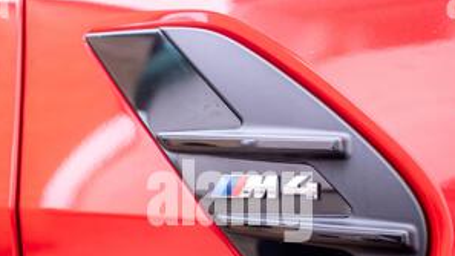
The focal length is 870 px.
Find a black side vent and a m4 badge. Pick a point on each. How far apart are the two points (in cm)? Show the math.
Black side vent: at (284, 187), depth ≈ 68.6 cm
M4 badge: at (265, 186), depth ≈ 68.8 cm
Gap across the image ≈ 1.4 cm
Depth gap = 68.8 - 68.6 = 0.2 cm
Distance = √(gap across the image² + depth gap²) = √(1.4² + 0.2²) = 1.4 cm
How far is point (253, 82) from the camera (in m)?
0.694
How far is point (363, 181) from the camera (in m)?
0.683
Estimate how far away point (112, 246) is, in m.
0.694
